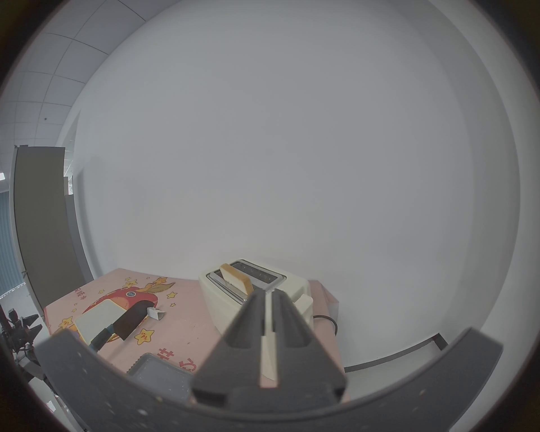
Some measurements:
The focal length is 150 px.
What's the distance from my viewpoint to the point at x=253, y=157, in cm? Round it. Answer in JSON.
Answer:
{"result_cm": 41}
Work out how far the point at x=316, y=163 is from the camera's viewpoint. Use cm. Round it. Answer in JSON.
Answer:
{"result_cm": 39}
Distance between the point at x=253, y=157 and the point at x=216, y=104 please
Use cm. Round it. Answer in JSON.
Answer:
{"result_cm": 23}
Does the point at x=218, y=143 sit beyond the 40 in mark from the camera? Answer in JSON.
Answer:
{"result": false}
